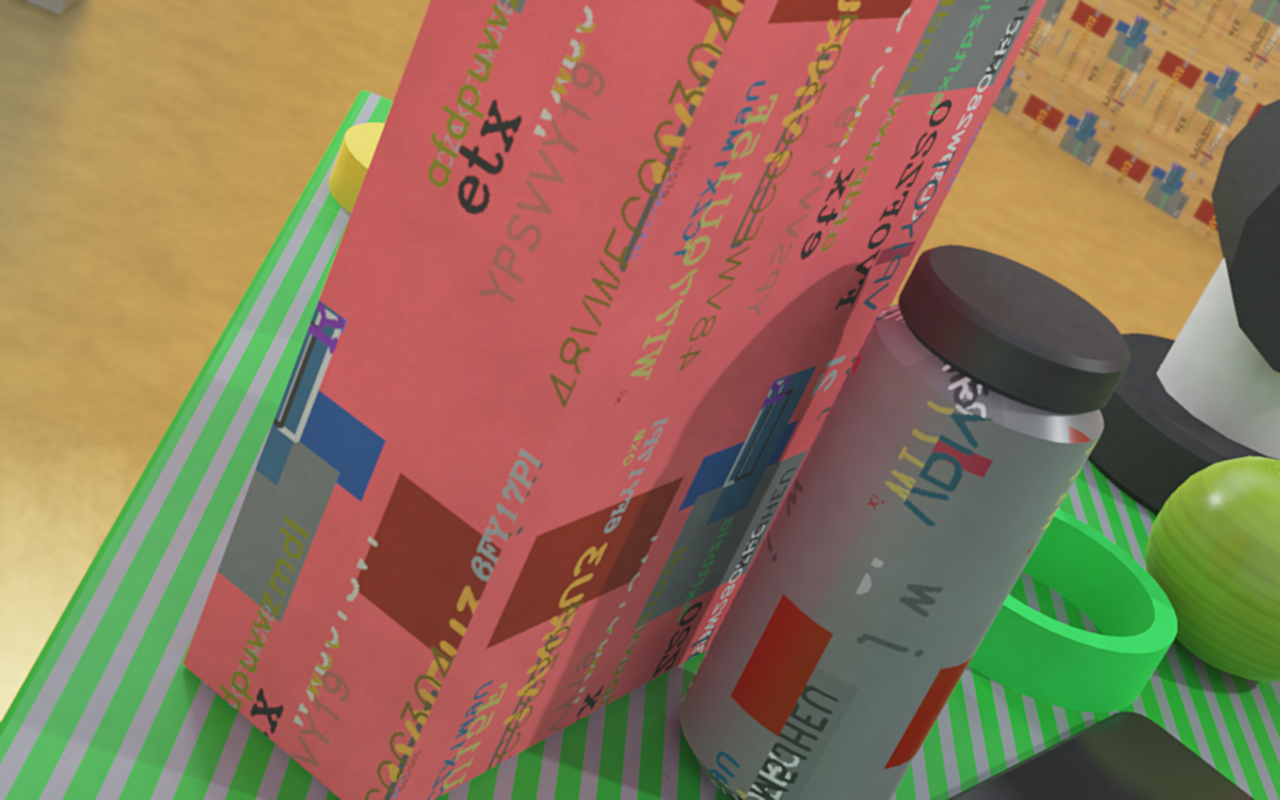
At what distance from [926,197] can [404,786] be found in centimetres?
19.4

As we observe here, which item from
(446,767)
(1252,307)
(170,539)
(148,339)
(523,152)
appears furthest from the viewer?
(148,339)

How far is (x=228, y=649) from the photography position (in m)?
0.479

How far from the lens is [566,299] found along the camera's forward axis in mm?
411

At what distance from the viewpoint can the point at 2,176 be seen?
2115 mm

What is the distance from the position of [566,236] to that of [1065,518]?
0.347m

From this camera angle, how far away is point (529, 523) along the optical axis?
43.5 centimetres

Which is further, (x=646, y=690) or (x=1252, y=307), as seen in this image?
(x=1252, y=307)

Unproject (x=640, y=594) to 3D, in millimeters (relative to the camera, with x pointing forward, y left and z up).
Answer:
(516, 0, -49)

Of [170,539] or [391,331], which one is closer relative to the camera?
[391,331]

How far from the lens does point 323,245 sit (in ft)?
2.360

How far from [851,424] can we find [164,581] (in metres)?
0.175

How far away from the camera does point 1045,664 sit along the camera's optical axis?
2.083ft

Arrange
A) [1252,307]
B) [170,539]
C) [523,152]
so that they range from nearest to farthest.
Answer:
1. [523,152]
2. [170,539]
3. [1252,307]

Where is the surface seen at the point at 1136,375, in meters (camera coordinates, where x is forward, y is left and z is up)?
(0.832, -0.200, 0.010)

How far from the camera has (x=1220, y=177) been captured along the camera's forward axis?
0.852 meters

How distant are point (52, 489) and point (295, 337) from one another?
1090mm

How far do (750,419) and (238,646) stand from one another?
0.441 feet

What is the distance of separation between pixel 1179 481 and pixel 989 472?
346 mm

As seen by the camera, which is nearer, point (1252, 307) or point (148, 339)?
point (1252, 307)

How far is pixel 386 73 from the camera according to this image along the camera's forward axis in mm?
2833

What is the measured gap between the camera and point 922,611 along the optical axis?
493 mm

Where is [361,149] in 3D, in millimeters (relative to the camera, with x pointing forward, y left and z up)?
(757, 102, 92)
